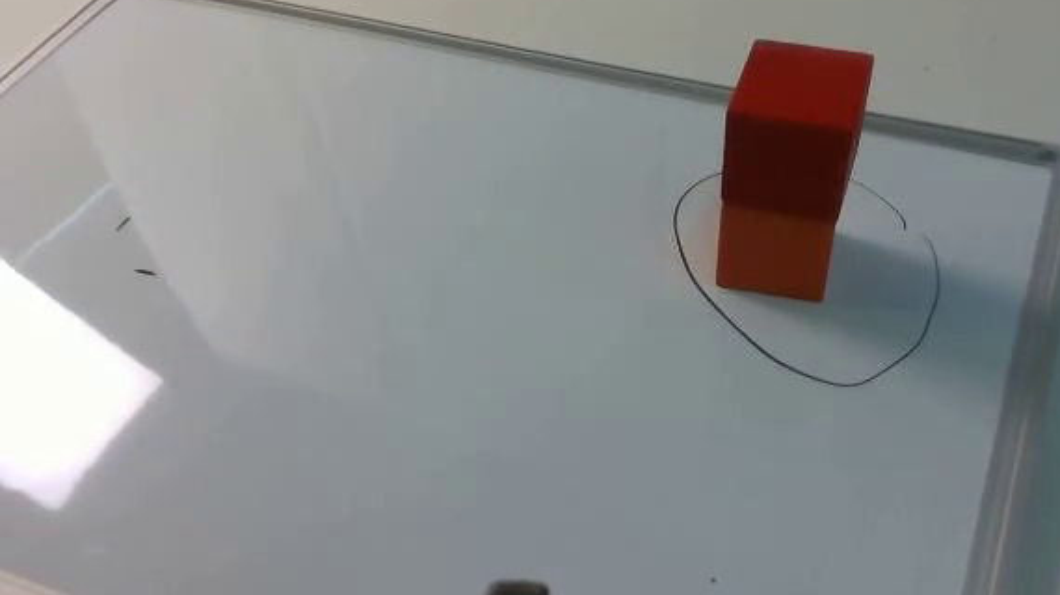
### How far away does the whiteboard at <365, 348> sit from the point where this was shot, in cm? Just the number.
50.6

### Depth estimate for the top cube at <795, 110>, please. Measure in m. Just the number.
0.440

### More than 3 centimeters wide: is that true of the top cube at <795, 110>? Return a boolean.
true

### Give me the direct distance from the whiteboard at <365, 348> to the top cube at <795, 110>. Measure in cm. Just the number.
21.2

